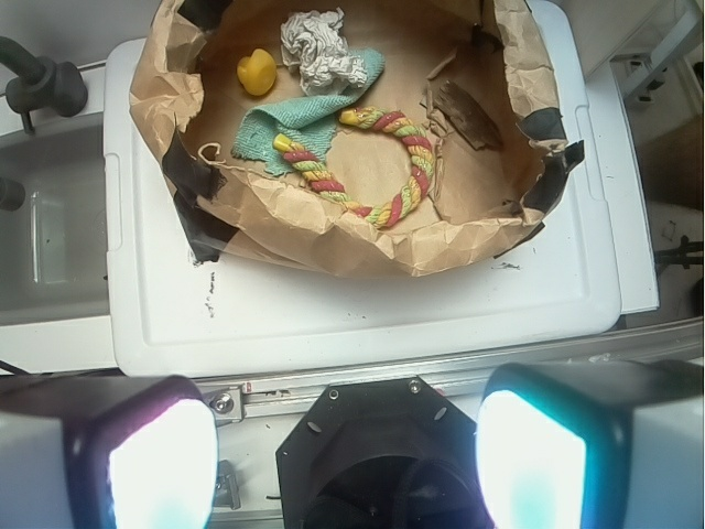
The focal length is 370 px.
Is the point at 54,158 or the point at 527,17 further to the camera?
the point at 54,158

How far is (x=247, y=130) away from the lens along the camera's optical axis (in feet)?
0.907

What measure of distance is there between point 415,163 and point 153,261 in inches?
8.83

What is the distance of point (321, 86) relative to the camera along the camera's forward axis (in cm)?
27.3

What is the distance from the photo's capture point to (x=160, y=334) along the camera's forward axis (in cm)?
28.4

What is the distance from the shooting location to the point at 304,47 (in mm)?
264

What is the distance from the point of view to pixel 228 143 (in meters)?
0.282

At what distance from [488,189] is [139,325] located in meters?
0.301

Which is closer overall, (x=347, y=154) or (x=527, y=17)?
(x=527, y=17)

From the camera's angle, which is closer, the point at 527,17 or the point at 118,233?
the point at 527,17

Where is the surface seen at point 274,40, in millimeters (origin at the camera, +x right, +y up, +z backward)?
(-47, 179, -276)

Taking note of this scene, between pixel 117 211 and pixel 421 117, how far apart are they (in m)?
0.261

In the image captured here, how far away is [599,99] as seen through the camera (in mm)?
297

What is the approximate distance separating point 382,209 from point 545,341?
0.167 meters

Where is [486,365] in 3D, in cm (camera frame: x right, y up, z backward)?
(11.8, -7.5, -28.1)

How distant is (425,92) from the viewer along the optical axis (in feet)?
0.966

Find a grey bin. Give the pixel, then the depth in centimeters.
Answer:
(55, 231), 30.4 centimeters

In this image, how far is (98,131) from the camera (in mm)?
304
